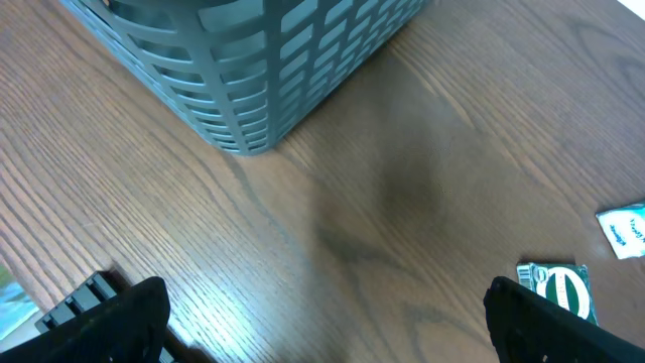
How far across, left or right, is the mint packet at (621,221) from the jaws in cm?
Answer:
Close to 32.7cm to the right.
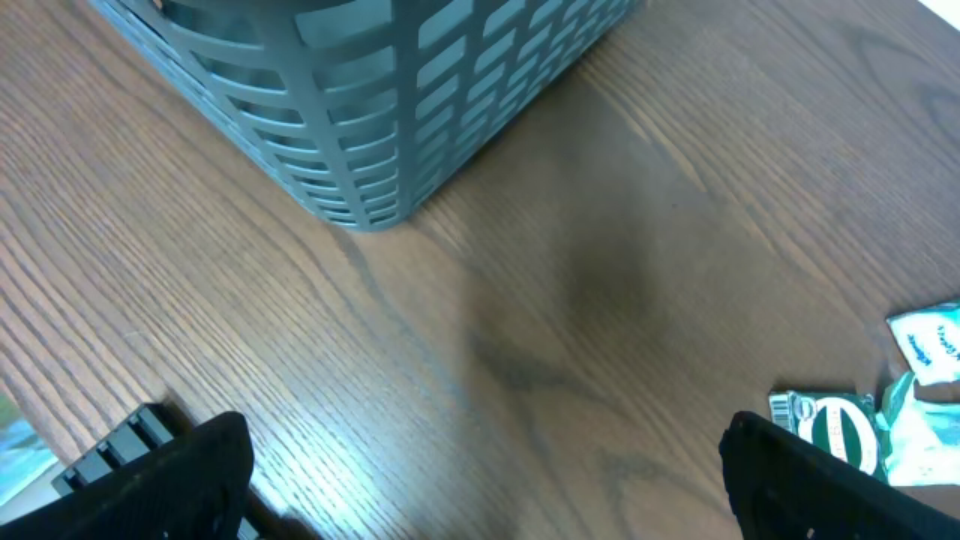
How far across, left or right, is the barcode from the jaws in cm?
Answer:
Close to 20.9cm to the right.
